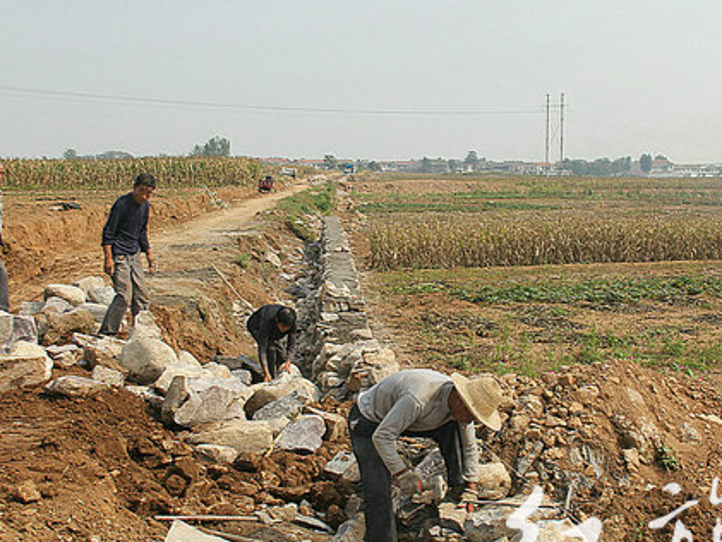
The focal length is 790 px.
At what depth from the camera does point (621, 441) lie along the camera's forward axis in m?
5.32

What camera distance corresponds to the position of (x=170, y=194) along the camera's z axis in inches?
1192

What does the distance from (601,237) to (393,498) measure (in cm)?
1841

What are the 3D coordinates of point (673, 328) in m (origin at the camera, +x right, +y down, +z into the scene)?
(4.90, 0.90, 12.08)

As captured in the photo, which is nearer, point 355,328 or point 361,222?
point 355,328

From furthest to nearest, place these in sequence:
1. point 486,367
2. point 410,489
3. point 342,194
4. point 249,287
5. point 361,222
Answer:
1. point 342,194
2. point 361,222
3. point 249,287
4. point 486,367
5. point 410,489

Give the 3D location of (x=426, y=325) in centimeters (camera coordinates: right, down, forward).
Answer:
(106, 87, 1275)

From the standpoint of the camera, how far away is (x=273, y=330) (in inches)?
304

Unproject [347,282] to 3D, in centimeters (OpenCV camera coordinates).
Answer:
(-23, 20, 1427)

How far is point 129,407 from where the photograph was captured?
6351 millimetres

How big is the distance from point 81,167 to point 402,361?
3213cm

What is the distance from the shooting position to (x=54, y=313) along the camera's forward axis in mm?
8014

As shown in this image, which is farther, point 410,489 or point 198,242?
point 198,242

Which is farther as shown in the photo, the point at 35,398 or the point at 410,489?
the point at 35,398

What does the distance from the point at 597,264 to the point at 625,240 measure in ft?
5.45

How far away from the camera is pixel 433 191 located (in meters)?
62.6

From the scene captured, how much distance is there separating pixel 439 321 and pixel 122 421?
24.8ft

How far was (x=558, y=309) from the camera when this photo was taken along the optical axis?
548 inches

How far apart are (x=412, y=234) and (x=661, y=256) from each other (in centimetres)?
723

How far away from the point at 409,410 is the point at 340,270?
1160 centimetres

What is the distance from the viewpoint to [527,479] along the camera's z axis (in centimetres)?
499

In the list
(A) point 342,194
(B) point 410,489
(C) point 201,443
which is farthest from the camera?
(A) point 342,194

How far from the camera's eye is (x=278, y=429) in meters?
6.40
